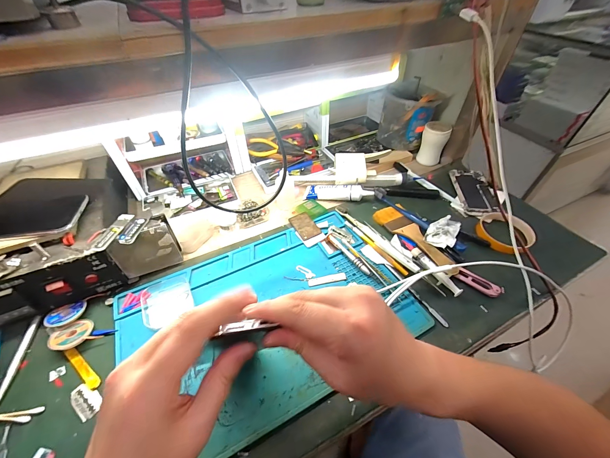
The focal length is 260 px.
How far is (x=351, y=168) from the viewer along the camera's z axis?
514 millimetres

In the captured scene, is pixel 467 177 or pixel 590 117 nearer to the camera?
pixel 467 177

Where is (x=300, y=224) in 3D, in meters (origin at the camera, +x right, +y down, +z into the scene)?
(-0.008, -0.008, 0.465)

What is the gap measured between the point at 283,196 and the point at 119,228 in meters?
0.271

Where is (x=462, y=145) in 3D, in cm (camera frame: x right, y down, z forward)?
(33.0, -17.5, 54.9)

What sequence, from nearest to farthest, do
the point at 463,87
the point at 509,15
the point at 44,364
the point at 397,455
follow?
1. the point at 44,364
2. the point at 509,15
3. the point at 397,455
4. the point at 463,87

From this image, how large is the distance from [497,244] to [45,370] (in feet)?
2.110

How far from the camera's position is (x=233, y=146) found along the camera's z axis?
542 millimetres

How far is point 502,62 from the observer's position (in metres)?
0.454

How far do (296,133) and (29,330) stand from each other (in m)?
0.599

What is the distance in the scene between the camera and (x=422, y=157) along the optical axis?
0.603 m

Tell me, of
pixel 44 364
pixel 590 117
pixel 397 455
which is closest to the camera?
pixel 44 364

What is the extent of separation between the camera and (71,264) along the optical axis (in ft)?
1.086

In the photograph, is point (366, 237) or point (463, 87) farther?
point (463, 87)

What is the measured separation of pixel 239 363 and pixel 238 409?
14.2 centimetres

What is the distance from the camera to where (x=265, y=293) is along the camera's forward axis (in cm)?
38.3

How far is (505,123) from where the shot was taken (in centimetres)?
98.1

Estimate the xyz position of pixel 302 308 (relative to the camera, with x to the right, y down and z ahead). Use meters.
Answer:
(-0.002, 0.054, 0.179)

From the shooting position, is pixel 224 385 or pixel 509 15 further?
pixel 509 15

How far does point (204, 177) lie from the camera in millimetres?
558

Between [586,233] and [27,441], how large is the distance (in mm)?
3006

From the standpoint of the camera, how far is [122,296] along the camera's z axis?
14.93 inches

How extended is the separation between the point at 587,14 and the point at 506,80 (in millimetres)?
411
